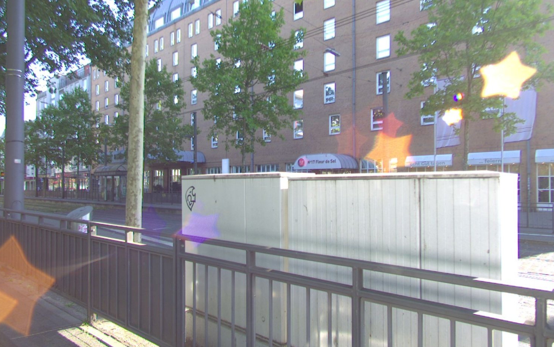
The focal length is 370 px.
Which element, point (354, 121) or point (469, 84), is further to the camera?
point (354, 121)

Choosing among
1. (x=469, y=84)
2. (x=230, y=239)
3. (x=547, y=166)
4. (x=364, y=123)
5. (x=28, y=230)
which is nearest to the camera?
(x=28, y=230)

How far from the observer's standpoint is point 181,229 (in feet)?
45.1

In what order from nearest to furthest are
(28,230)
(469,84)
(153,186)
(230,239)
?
(28,230) < (230,239) < (469,84) < (153,186)

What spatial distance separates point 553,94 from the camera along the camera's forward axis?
23.7m

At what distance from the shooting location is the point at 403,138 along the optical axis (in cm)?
2906

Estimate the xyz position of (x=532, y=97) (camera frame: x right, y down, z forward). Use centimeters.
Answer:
(1291, -372, 2011)

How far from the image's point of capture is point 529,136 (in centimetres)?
1999

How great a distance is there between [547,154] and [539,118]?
2.21 metres

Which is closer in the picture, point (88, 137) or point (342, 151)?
point (342, 151)

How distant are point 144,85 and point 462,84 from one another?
12.6 m

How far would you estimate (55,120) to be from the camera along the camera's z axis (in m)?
37.3

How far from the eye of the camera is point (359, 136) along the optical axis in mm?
31387

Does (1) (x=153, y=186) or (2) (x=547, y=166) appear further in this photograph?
(1) (x=153, y=186)

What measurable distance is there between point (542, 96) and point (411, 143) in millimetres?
8027

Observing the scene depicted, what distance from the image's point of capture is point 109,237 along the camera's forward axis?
388 inches

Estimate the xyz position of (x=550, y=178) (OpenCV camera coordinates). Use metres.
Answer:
(19.75, 0.36, 28.79)

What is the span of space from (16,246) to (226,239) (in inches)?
251

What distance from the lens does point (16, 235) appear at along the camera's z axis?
4.91 metres

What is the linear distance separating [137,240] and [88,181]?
61.6 meters

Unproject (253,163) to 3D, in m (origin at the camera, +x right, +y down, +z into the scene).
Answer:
(-2.54, -1.04, 38.70)

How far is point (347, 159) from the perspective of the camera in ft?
100

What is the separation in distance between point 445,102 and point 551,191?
46.9 feet
